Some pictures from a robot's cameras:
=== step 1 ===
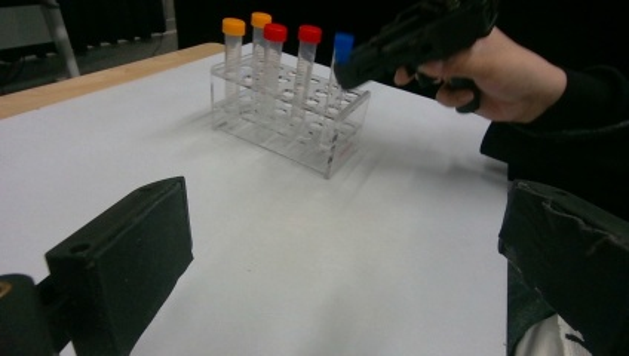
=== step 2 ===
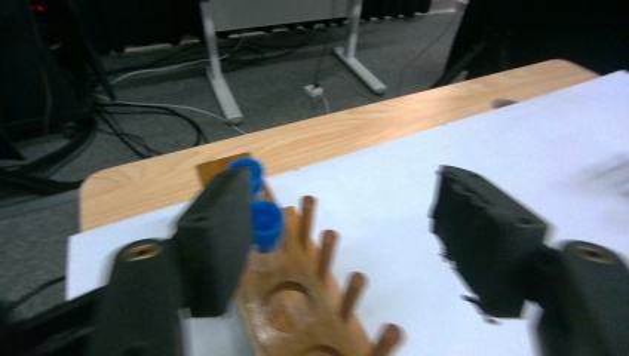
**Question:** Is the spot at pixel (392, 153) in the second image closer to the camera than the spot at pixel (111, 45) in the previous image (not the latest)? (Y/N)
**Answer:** Y

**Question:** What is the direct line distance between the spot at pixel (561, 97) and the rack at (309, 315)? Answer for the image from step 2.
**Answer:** approx. 48.5 centimetres

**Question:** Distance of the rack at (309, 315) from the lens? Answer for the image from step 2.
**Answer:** approx. 20.2 centimetres

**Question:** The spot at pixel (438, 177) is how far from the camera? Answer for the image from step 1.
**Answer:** approx. 36.8 centimetres

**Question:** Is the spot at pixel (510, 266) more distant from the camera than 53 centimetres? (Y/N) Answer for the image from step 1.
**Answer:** N

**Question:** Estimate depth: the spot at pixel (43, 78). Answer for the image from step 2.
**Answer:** approx. 100.1 centimetres

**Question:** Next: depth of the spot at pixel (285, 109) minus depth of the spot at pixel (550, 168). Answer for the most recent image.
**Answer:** approx. 110.2 centimetres

